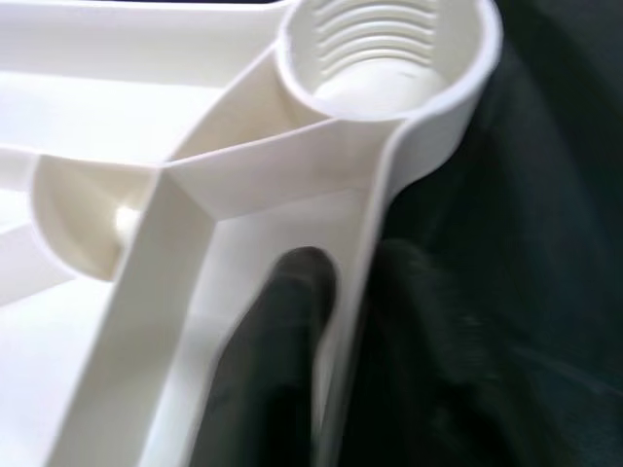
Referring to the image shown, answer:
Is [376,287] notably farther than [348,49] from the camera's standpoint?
No

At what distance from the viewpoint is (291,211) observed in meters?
0.12

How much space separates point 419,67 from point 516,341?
86 millimetres

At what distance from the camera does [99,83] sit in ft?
0.48

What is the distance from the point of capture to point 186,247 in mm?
121

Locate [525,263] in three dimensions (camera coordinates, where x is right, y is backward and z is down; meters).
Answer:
(0.053, -0.099, 0.008)

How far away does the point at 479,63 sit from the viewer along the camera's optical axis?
104 millimetres

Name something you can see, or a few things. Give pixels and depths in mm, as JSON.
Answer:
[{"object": "threaded socket", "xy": [390, 58], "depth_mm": 127}]

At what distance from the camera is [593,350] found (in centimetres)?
8.7

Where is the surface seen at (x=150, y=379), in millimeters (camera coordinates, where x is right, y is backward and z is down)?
(-46, -111, 42)

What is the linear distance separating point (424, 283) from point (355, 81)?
0.269 feet

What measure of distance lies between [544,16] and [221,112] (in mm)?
102

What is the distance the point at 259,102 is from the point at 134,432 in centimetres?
10.1

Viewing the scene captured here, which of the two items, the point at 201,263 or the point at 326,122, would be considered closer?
the point at 326,122

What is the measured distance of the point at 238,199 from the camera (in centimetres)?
12.1

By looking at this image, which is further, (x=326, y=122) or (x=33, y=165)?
(x=33, y=165)

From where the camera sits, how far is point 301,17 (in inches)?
4.45

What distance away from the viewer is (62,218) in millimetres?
121
